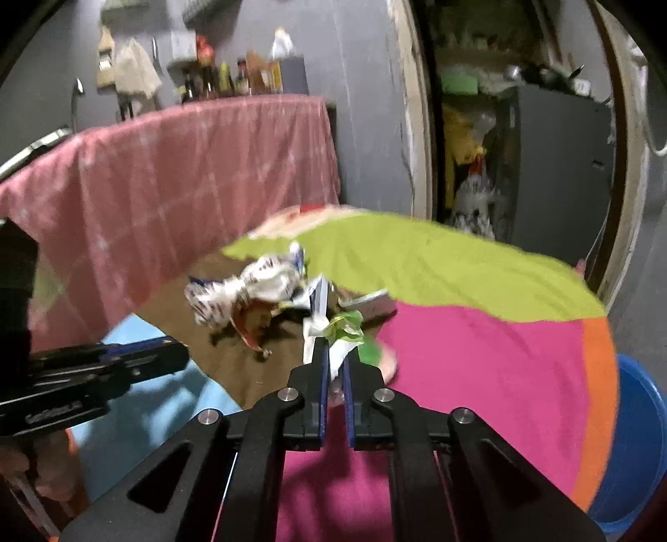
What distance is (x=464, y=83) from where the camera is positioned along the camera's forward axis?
110.5cm

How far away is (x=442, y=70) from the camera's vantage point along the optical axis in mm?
1156

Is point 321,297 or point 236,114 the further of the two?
point 236,114

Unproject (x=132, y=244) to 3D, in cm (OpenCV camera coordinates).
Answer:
(-25.8, -4.4, 25.8)

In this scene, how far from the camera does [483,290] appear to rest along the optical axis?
0.631 ft

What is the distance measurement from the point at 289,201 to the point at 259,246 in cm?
20.5

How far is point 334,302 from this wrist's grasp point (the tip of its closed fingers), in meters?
0.071

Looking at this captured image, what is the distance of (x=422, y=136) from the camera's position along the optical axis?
1.861ft

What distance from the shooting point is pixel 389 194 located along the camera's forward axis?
2.297 feet

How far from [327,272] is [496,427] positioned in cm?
21.3

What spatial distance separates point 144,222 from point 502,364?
1.335 feet

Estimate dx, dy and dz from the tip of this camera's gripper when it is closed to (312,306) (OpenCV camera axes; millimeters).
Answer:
(-15, -15, 63)

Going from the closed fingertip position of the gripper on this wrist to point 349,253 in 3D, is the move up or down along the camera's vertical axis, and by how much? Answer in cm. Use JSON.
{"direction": "up", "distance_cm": 6.5}

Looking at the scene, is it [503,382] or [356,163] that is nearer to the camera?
[503,382]

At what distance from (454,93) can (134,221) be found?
5.818 feet

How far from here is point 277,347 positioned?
0.609 ft

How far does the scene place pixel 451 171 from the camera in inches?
52.43

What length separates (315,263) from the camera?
289 millimetres

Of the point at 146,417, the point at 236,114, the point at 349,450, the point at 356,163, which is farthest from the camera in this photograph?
the point at 356,163

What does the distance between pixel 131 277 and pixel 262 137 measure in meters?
0.331

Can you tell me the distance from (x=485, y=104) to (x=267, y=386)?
183.9 cm

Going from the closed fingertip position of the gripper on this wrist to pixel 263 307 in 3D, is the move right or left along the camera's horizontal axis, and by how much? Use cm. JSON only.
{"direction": "left", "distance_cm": 4.9}

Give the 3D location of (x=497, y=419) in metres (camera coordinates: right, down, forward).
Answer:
(0.094, 0.080, 0.106)

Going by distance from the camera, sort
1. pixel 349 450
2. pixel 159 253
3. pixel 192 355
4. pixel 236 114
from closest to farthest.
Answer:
pixel 349 450, pixel 192 355, pixel 159 253, pixel 236 114

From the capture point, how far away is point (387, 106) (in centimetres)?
55.6

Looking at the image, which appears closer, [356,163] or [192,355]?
[192,355]

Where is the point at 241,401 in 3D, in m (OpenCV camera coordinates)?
(-0.058, 0.080, 0.144)
